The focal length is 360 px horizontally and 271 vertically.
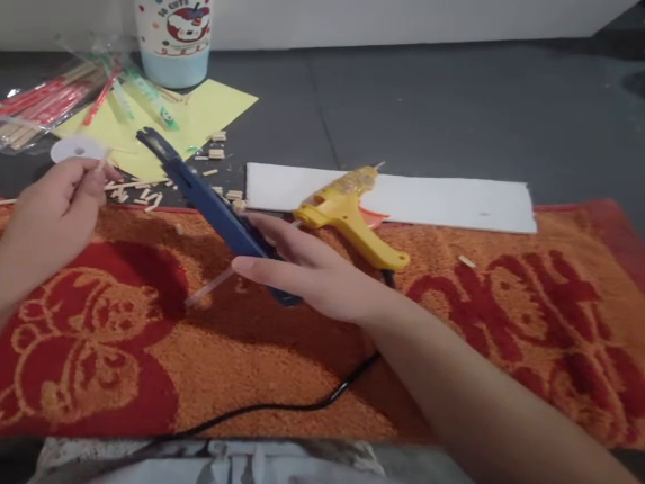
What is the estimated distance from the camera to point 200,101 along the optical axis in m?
0.386

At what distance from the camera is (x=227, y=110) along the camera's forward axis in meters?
0.393

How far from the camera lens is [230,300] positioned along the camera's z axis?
0.302 m

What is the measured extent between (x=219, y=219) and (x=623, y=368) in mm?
359

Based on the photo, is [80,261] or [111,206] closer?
[80,261]

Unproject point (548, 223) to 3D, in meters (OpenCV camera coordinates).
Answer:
(0.205, -0.029, 0.447)

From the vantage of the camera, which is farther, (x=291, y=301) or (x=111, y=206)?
(x=111, y=206)

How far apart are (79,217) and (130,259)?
97mm

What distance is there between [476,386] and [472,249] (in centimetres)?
17.0

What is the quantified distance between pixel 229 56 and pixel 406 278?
424 millimetres

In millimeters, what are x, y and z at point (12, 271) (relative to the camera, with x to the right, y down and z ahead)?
(-188, 29, 179)

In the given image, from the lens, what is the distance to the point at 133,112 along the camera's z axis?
13.33 inches

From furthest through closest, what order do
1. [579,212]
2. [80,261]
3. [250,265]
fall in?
[579,212] > [80,261] > [250,265]

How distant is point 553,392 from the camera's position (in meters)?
0.369

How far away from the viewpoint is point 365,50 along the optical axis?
51.2cm

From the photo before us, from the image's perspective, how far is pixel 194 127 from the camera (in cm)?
36.5

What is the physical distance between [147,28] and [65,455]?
1.810 ft

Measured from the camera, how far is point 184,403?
26.4cm

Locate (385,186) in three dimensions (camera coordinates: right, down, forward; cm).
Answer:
(5.7, -7.2, 38.5)

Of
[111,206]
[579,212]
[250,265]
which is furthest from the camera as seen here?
[579,212]

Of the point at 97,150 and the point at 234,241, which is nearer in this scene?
the point at 234,241

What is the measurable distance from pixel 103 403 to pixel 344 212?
11.15 inches

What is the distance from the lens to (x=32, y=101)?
0.303 meters
